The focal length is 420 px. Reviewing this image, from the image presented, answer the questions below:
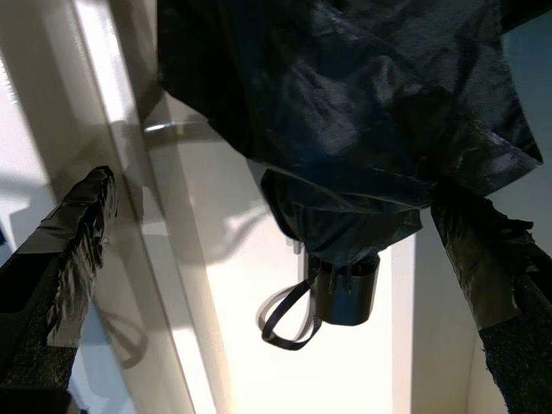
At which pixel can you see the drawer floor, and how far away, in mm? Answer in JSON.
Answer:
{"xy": [340, 395], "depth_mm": 325}

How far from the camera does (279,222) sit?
227 millimetres

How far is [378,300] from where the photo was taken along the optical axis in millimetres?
284

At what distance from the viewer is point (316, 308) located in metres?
0.247

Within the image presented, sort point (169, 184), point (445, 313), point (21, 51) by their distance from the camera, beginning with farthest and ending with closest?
point (445, 313) > point (169, 184) > point (21, 51)

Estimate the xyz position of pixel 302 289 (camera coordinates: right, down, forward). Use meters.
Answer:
(0.017, 0.053, 0.272)

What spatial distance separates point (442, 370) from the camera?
0.317 metres

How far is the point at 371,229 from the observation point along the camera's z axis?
0.638 ft

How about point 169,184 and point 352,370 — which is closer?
point 169,184

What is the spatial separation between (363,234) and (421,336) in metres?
0.145

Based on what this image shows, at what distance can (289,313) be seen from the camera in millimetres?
285

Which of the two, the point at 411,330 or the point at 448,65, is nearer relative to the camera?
the point at 448,65

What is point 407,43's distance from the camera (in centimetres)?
12.4

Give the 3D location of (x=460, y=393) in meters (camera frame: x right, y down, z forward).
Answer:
(0.139, 0.142, 0.329)

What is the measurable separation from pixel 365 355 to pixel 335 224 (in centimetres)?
16.1

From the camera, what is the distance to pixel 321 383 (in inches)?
12.52

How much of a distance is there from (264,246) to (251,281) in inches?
1.09

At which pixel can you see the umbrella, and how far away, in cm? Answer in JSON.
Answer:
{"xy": [340, 93], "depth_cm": 11.8}

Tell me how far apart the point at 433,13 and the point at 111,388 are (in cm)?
15.7
